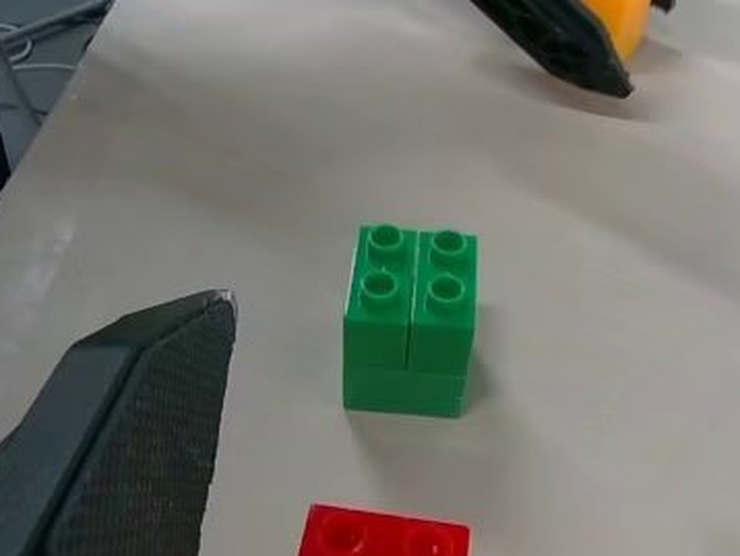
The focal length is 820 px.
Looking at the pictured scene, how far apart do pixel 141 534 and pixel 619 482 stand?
0.495 ft

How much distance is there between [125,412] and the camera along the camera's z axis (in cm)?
7.2

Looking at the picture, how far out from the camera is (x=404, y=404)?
0.691ft

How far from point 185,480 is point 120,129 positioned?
0.228m

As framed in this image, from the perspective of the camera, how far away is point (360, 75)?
12.37 inches

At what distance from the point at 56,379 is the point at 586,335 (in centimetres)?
17.8

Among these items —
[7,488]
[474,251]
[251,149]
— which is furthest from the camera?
[251,149]

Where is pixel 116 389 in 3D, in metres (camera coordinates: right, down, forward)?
(-0.022, 0.010, 0.074)

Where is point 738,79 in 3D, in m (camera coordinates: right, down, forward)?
(0.153, -0.082, 0.322)

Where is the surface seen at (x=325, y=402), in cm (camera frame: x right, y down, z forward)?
(-1.1, 3.2, 21.6)

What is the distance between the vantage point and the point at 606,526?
0.627 ft

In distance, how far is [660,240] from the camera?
25.6 centimetres

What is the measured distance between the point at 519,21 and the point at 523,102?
31 millimetres

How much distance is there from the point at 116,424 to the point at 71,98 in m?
0.262

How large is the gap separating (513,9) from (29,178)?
179 millimetres

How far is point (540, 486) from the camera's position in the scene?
19.9cm

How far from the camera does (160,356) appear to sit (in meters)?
0.080

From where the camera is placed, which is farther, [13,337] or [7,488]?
[13,337]

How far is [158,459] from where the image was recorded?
7.9 centimetres

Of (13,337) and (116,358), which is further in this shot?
(13,337)

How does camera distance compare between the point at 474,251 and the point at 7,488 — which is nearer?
the point at 7,488

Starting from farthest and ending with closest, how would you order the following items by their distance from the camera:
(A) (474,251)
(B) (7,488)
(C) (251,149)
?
(C) (251,149), (A) (474,251), (B) (7,488)

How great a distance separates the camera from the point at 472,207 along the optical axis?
0.868 feet
